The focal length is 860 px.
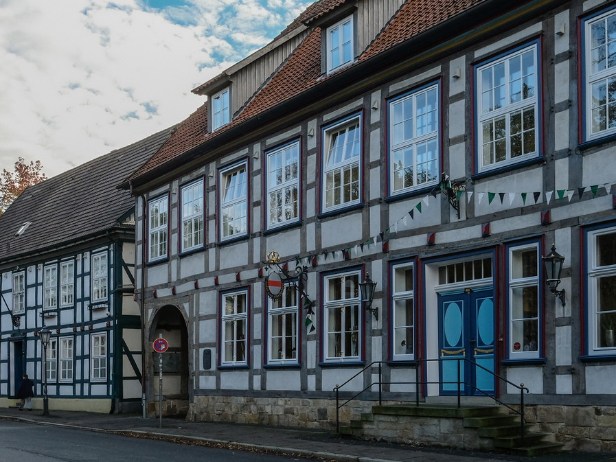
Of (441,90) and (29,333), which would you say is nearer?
(441,90)

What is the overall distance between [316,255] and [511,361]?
626cm

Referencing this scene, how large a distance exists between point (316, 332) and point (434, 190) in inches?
197

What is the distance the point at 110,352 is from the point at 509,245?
18.9m

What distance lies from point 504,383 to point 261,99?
11078mm

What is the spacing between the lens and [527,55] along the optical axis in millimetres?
15052

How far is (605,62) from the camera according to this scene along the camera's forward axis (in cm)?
1377

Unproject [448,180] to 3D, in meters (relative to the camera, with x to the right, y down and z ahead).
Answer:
(2.65, -0.95, 16.23)

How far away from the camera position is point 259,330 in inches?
848

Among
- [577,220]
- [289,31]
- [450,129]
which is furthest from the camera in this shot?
[289,31]

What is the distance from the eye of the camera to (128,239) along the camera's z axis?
3084cm

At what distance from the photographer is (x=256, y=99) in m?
23.3

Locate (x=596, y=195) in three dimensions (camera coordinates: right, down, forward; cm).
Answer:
(456, -55, 1356)

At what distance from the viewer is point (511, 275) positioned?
1496cm

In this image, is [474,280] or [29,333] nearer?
[474,280]

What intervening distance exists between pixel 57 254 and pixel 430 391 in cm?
2178

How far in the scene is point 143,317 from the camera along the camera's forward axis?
27.5 m

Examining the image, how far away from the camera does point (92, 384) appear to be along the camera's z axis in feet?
102

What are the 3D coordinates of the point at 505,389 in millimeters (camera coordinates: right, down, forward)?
(3453, 2777, 14919)

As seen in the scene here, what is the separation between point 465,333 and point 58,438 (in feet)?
32.1

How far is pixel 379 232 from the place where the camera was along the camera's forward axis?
17931mm

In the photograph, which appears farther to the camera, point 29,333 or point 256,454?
point 29,333

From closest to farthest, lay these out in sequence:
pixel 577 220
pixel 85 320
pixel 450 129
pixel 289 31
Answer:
pixel 577 220 < pixel 450 129 < pixel 289 31 < pixel 85 320
